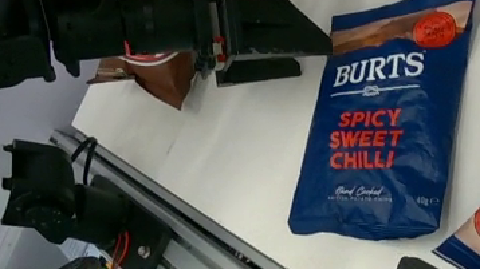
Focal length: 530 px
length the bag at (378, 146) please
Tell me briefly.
19.2 cm end to end.
